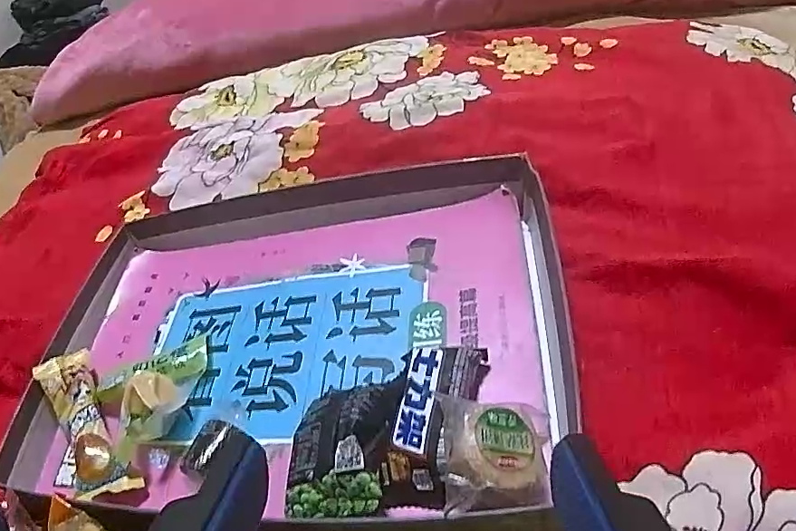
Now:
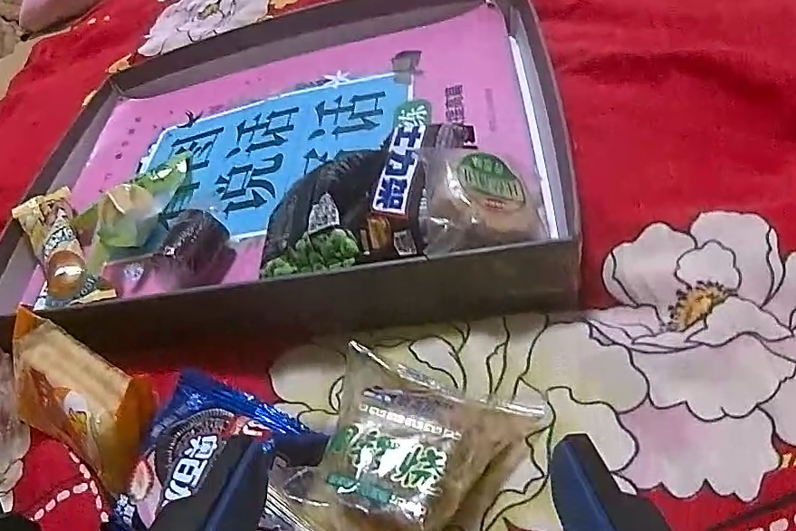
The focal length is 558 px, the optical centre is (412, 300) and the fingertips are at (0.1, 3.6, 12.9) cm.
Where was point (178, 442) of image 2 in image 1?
out of view
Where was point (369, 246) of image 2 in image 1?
[390, 478]
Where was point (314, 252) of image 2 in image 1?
[340, 488]
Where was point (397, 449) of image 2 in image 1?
out of view
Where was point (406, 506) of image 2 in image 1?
out of view
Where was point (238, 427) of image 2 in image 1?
out of view
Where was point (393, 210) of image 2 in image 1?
[412, 448]
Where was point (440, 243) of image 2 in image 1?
[457, 502]
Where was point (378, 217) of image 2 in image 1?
[397, 454]
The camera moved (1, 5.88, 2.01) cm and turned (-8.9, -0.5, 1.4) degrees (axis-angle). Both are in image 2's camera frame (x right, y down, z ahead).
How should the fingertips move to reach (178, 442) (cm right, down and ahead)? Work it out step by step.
In image 1: out of view, so can't triangulate
Depth by eye ≈ 16.8 cm
Right of the camera ≈ -7.7 cm
Down from the camera ≈ 4.7 cm
From the fingertips = (right, down, depth) − fingertips = (-7.7, 4.7, 16.8) − (0.1, 3.6, 12.9) = (-7.8, 1.1, 3.9) cm
Between the fingers? no
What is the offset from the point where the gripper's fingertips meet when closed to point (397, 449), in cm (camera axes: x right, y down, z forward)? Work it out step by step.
In image 1: out of view, so can't triangulate
Depth by eye ≈ 13.9 cm
Right of the camera = (x − centre x) × depth ÷ focal length = (397 − 412) × 13.9 ÷ 558 = -0.4 cm
Down from the camera = (y − centre y) × depth ÷ focal length = (449 − 300) × 13.9 ÷ 558 = 3.7 cm
From the fingertips = (right, down, depth) − fingertips = (-0.4, 3.7, 13.9) − (0.1, 3.6, 12.9) = (-0.5, 0.1, 1.0) cm
Between the fingers? maybe
